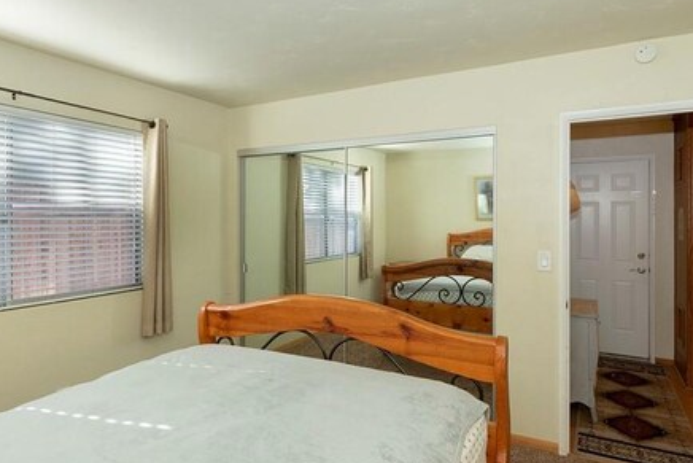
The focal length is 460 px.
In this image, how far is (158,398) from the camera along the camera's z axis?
1.54 meters

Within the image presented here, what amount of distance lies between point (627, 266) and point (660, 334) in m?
0.73

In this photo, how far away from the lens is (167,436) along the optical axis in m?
1.28

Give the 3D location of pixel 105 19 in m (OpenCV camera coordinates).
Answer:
(-1.22, -1.07, 2.30)

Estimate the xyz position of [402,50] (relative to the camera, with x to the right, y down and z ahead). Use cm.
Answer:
(34, -109, 273)

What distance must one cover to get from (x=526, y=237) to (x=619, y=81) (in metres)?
1.04

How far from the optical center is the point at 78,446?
124 cm

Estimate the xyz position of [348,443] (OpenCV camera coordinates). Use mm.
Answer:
(6, 561, 1232)

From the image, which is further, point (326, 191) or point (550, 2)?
point (326, 191)

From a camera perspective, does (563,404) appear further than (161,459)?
Yes

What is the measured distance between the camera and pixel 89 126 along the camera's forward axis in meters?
3.05

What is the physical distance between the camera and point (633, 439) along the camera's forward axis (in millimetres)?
3006

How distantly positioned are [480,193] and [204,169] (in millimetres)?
2290

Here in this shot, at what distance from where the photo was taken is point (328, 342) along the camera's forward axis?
3896 millimetres

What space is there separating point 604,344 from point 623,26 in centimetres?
354

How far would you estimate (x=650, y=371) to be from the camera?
4.37m

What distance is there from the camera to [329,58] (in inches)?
113

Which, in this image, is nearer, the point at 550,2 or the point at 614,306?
the point at 550,2

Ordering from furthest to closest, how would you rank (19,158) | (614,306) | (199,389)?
1. (614,306)
2. (19,158)
3. (199,389)

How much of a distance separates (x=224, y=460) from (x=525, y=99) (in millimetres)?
2678

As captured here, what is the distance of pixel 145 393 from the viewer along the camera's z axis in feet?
5.21

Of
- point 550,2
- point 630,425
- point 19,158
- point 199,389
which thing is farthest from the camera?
point 630,425

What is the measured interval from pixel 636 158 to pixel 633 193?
1.15 feet
